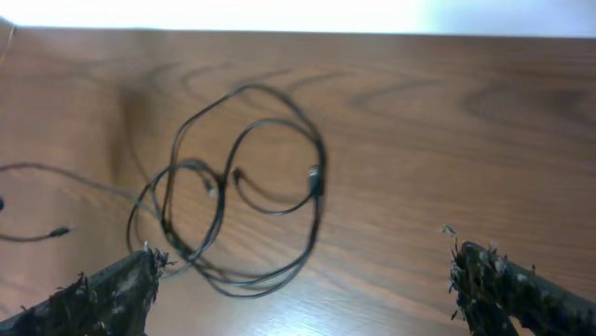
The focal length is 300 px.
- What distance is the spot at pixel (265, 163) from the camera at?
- 44 cm
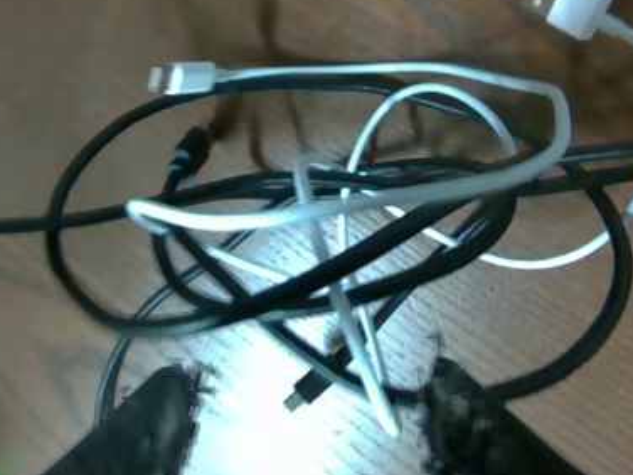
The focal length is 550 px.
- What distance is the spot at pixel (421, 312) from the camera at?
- 22 cm
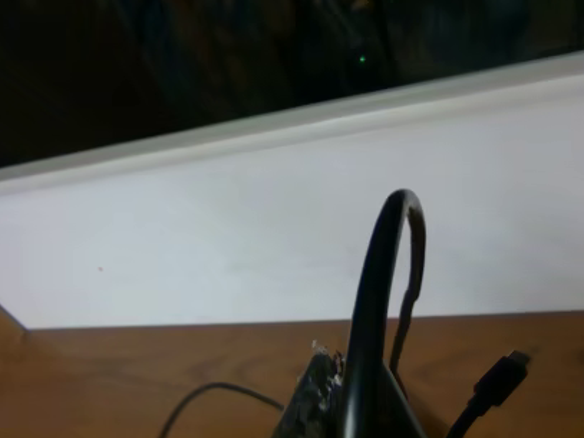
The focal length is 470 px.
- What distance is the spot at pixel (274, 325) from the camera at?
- 86 cm
